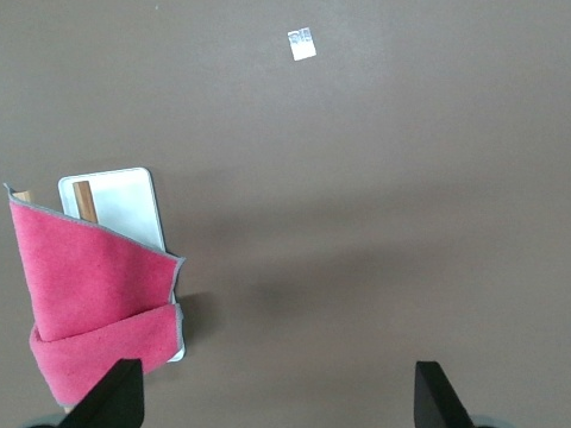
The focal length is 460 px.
How much does the wrist need to advance for the fingertips to be even with the cloth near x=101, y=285? Answer: roughly 26.6 cm
The cloth is on the left or the right of the end effector? Answer: left
